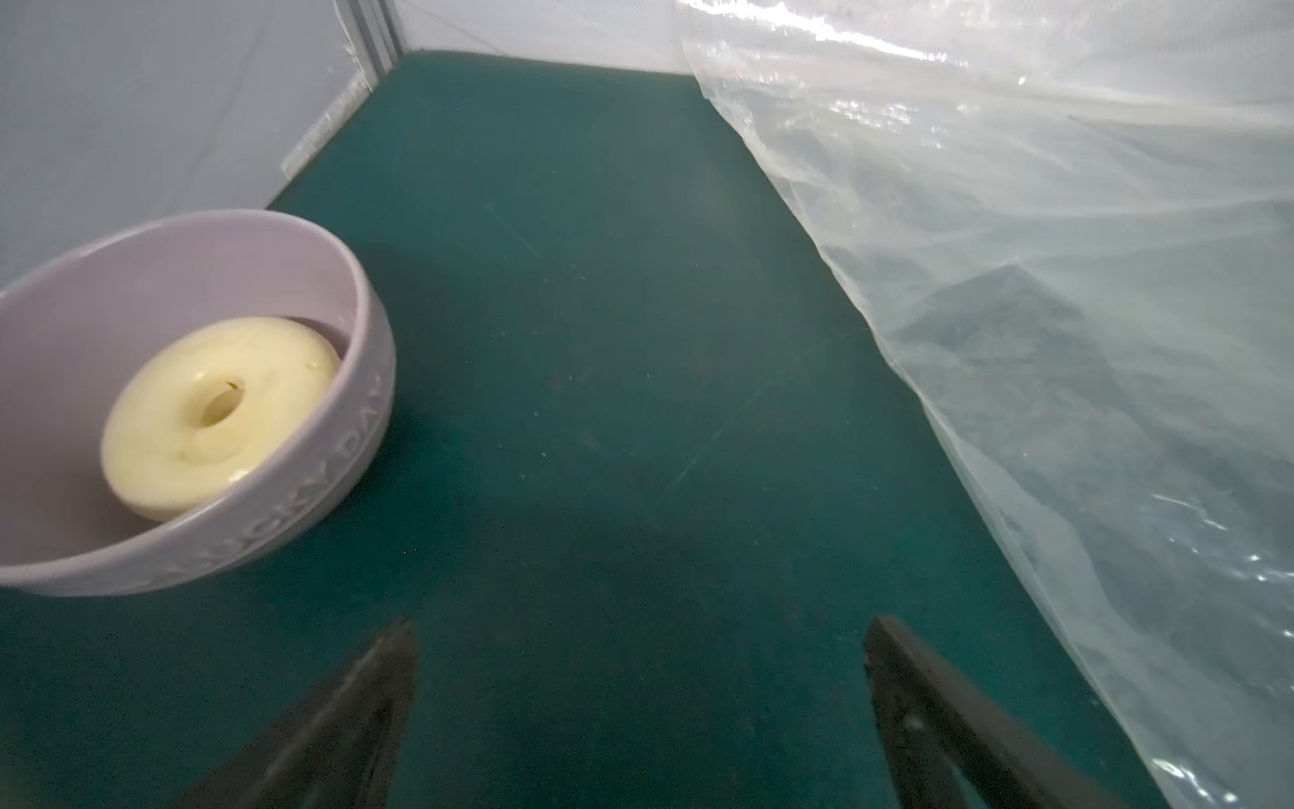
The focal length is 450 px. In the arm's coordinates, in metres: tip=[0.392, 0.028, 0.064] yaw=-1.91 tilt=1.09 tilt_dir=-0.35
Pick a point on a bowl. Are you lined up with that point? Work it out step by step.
Bowl: at (314, 475)
Going straight down, the gripper lands at: (640, 680)
Gap right in the picture: about -0.093 m
Gap up in the picture: about 0.044 m
Picture right, in the arm's axes = (cos(yaw), sin(yaw)) = (cos(-1.91), sin(-1.91)) = (-0.333, -0.943)
Picture up, in the arm's axes = (-sin(yaw), cos(yaw)) = (0.943, -0.333)
Move = gap right * picture right + gap up * picture up = -0.093 * (-0.333, -0.943) + 0.044 * (0.943, -0.333) = (0.072, 0.073) m
Goal = tip + move = (0.392, 0.028) + (0.072, 0.073) = (0.464, 0.101) m
Distance to move = sqrt(0.072^2 + 0.073^2) = 0.103 m
Lined up (within 0.02 m)? 0.103 >= 0.02, so no
